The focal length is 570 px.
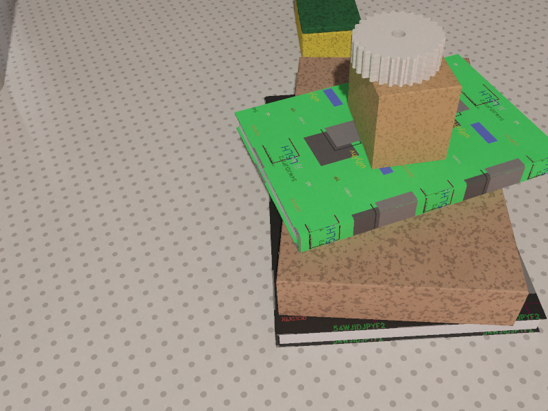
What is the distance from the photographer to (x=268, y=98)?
0.516m

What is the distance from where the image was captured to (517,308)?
33.3 cm

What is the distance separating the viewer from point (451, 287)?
32.6cm

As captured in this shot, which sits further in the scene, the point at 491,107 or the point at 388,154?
the point at 491,107

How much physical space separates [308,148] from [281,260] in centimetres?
8.6

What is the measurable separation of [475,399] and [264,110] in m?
0.237

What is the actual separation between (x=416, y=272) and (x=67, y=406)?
22.2 cm

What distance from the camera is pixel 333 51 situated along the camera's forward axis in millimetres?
568

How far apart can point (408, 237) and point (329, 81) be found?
17.0 cm

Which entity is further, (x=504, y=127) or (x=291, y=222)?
(x=504, y=127)

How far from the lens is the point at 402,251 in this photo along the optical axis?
345mm

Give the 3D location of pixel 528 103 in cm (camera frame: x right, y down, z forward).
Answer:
(22.9, -9.2, 51.8)

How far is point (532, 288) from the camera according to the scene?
366 millimetres

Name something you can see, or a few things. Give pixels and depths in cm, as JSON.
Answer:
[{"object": "book", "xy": [362, 198], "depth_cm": 35.5}, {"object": "box", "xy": [404, 117], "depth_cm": 34.4}, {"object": "gear", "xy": [397, 48], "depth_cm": 32.9}]

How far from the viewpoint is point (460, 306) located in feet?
1.105

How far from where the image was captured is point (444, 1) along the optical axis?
64.9cm

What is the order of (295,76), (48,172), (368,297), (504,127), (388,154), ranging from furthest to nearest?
(295,76) → (48,172) → (504,127) → (388,154) → (368,297)

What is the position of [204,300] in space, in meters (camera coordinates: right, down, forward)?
(-0.047, 0.065, 0.391)
